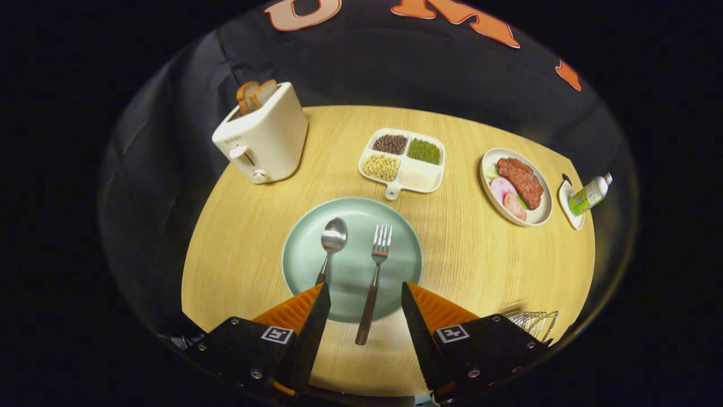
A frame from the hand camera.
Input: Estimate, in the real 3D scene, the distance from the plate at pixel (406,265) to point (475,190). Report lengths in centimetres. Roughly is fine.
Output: 22
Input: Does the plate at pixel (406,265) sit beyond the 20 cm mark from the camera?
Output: Yes.
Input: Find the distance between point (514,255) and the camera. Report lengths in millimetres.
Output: 253
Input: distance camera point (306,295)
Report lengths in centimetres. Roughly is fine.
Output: 12
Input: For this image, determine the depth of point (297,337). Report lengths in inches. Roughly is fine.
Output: 3
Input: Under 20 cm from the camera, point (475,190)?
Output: No.
